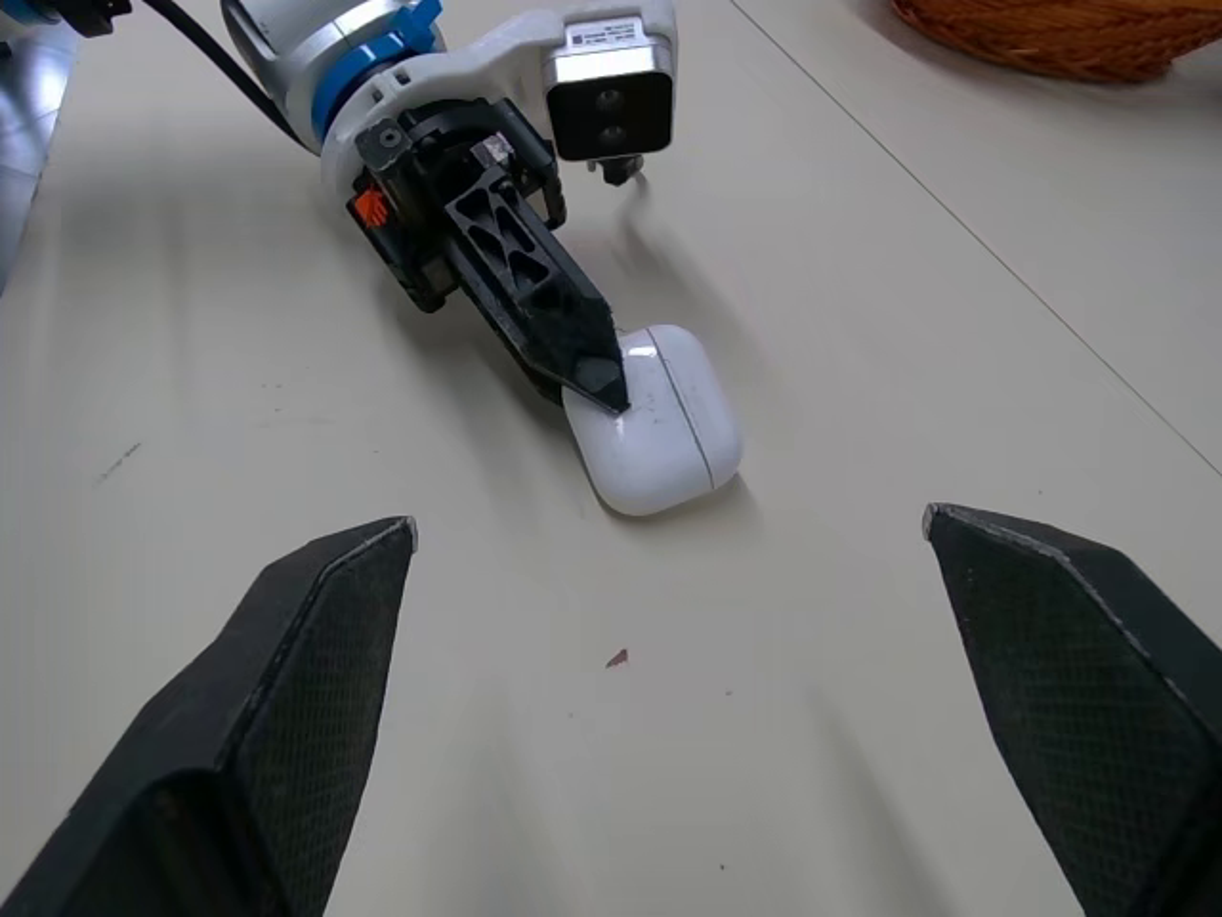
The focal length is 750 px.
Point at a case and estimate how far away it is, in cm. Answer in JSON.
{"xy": [663, 446], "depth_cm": 21.4}
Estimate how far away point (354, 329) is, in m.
0.258
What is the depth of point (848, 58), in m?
0.465
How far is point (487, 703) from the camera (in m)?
0.180
